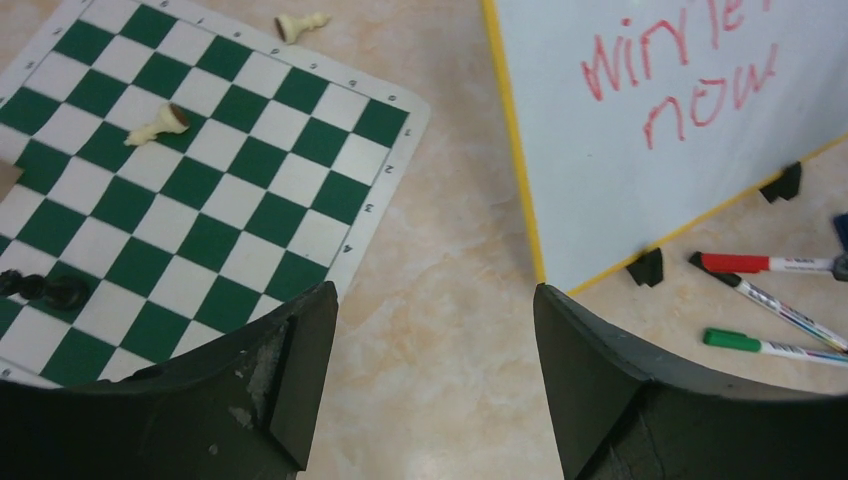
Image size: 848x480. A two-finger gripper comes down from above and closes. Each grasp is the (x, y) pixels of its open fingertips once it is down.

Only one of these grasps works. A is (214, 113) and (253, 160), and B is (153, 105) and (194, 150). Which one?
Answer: B

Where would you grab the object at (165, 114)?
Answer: [[156, 152], [183, 100]]

